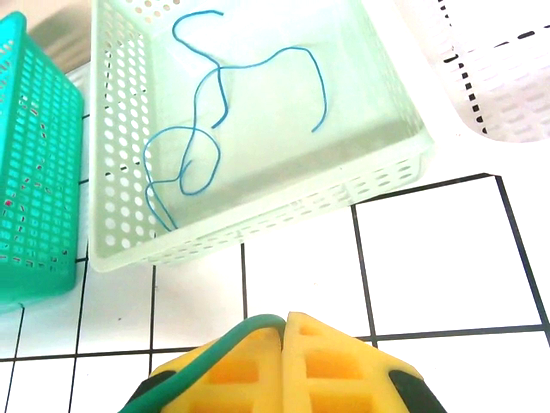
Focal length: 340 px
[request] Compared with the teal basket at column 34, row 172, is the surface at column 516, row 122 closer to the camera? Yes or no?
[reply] yes
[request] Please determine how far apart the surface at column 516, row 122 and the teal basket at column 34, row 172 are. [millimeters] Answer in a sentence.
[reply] Measured point to point, the surface at column 516, row 122 and the teal basket at column 34, row 172 are 430 mm apart.
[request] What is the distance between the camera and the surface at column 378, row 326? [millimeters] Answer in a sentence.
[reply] Seen from the camera, the surface at column 378, row 326 lies at a depth of 233 mm.
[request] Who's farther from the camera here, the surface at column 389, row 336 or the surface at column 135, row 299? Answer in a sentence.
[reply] Checking the surface at column 389, row 336 against the surface at column 135, row 299, the farther from the camera turns out to be the surface at column 135, row 299.
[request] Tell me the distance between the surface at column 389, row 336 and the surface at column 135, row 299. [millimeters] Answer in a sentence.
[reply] The segment joining the surface at column 389, row 336 and the surface at column 135, row 299 has a length of 238 mm.
